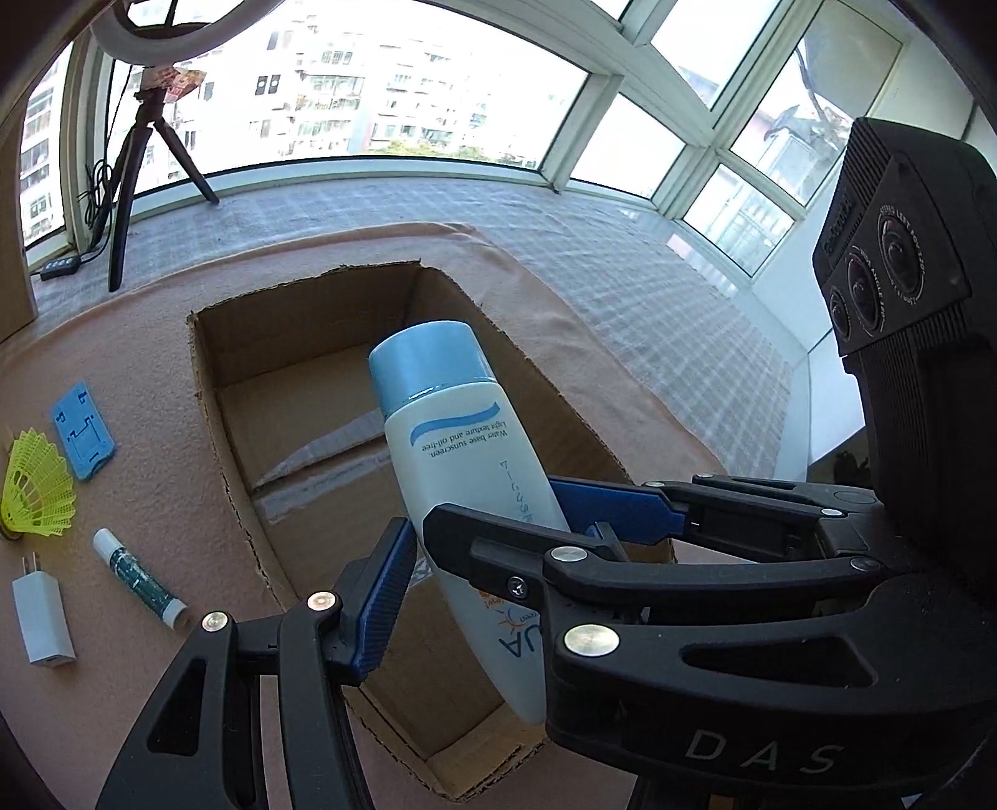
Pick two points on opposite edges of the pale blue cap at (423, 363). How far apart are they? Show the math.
Real span ≈ 4.0 cm
Edges: (373, 381), (479, 345)
Apparent span = √((479 − 373)² + (381 − 345)²) = 112 px
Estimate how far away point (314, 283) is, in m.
0.199
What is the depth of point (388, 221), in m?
0.400
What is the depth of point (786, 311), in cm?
102.7
